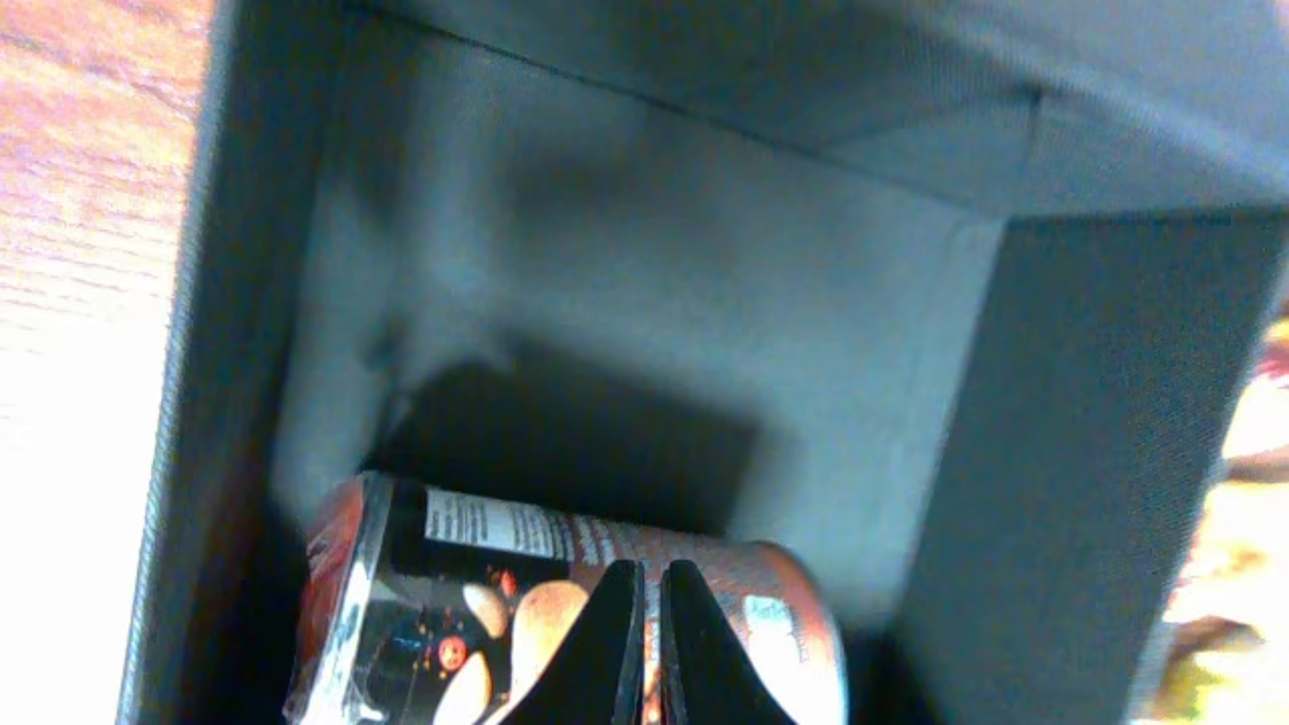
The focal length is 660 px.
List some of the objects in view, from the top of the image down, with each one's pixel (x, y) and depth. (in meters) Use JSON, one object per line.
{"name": "black box", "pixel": [955, 311], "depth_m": 0.204}
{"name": "black cylindrical can", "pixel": [423, 603], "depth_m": 0.108}

